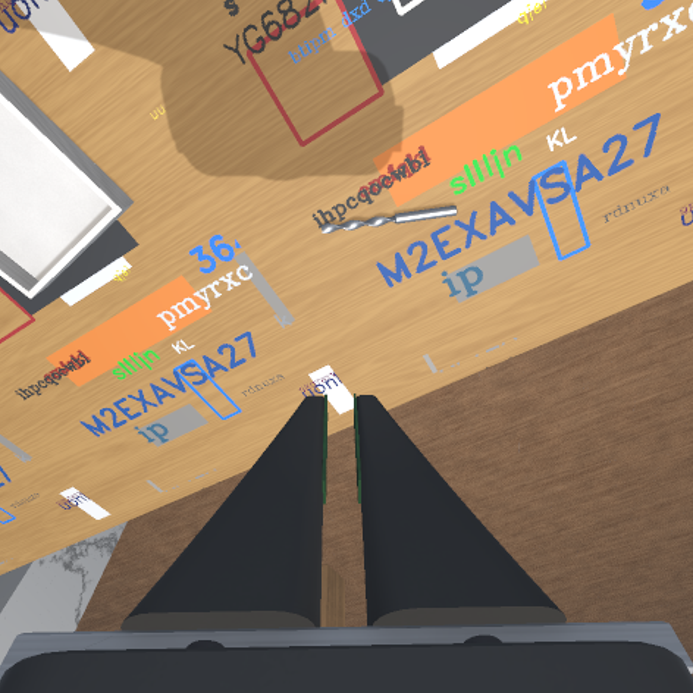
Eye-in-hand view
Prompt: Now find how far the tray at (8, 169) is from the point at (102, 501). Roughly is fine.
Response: Approx. 24 cm.

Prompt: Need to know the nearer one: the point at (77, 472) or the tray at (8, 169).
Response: The tray at (8, 169).

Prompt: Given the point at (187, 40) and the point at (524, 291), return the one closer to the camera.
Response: The point at (187, 40).

